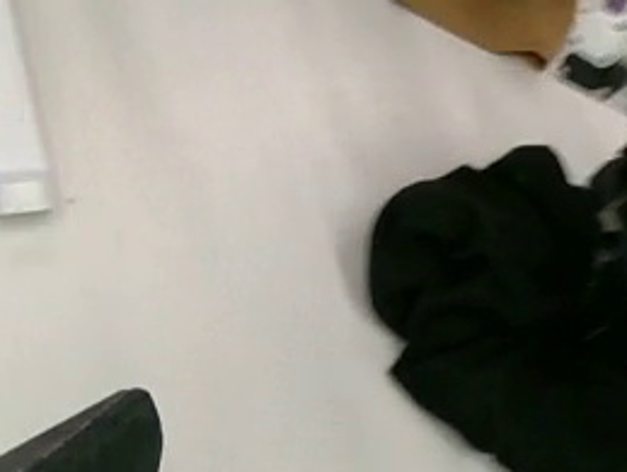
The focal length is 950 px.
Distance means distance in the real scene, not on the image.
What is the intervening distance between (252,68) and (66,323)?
189 mm

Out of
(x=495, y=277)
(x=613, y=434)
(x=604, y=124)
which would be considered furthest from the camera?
(x=604, y=124)

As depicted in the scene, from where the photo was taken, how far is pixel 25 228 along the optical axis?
1.577 feet

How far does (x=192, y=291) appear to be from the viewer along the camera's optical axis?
0.476 metres

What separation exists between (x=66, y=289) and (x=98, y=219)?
0.138ft

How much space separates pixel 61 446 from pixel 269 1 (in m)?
0.503

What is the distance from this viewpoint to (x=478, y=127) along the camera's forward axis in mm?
566

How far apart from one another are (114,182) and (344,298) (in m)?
0.131

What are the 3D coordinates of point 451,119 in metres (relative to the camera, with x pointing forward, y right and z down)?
(0.567, 0.084, -0.070)

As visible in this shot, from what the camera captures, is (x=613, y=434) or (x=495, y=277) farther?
(x=495, y=277)

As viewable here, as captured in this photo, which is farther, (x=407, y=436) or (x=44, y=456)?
(x=407, y=436)

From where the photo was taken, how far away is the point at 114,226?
1.606ft

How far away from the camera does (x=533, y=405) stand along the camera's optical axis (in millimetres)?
431

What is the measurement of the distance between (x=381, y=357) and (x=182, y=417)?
10.1 cm

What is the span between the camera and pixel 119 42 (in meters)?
0.555

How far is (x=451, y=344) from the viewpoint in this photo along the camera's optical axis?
45.3 cm

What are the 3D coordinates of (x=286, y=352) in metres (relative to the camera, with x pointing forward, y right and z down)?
(0.466, -0.012, 0.057)

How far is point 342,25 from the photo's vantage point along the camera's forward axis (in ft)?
1.946

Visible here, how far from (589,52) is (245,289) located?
8.29 inches

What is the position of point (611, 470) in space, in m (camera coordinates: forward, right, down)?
(0.419, 0.138, 0.109)

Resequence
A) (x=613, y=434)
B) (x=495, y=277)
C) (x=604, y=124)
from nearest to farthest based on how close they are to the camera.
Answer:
(x=613, y=434) → (x=495, y=277) → (x=604, y=124)

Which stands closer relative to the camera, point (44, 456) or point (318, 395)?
point (44, 456)

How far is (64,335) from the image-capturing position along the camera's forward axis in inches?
17.86
